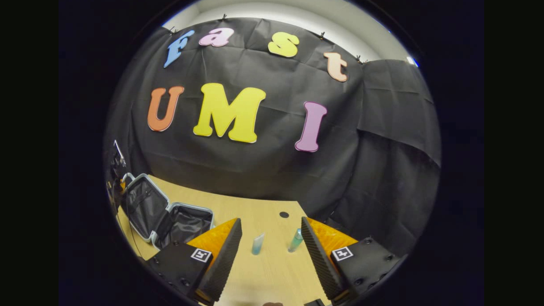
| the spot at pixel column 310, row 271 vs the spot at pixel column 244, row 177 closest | spot at pixel column 310, row 271 |
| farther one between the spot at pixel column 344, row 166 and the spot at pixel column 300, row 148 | spot at pixel column 344, row 166 |
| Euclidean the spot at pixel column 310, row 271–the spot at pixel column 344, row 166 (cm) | 80 |
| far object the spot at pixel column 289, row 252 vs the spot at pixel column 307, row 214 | spot at pixel column 307, row 214 |
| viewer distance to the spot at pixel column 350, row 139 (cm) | 93 |
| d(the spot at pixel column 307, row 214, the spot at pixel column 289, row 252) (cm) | 54 |
